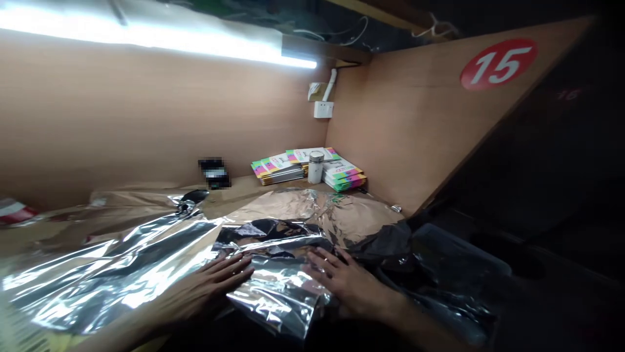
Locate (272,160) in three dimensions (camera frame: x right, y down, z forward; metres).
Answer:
(-0.204, -0.092, 0.724)

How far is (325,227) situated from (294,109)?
25.31 inches

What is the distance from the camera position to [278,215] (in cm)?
53.4

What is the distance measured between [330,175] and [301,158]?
165 mm

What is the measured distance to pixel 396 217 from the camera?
56.2 cm

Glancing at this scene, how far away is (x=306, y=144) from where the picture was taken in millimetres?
805

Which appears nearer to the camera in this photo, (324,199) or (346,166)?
(324,199)

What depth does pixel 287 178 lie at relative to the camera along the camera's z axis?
28.29 inches

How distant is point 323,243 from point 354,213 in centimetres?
19.6

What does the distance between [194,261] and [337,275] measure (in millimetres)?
346

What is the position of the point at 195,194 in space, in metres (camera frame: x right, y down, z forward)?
(-0.467, 0.102, 0.593)

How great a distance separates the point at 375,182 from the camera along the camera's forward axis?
638mm

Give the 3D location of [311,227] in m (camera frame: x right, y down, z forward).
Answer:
(-0.013, 0.208, 0.460)

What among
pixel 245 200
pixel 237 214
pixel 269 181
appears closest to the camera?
pixel 237 214

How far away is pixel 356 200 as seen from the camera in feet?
2.06

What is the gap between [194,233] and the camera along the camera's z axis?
442 millimetres

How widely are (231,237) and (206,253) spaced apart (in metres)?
0.07

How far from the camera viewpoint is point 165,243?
409 mm

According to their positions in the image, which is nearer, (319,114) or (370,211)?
(370,211)

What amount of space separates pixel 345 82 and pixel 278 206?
2.241 feet

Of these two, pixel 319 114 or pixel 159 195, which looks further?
pixel 319 114

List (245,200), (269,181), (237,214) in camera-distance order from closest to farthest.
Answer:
(237,214), (245,200), (269,181)

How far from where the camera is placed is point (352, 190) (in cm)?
69.2
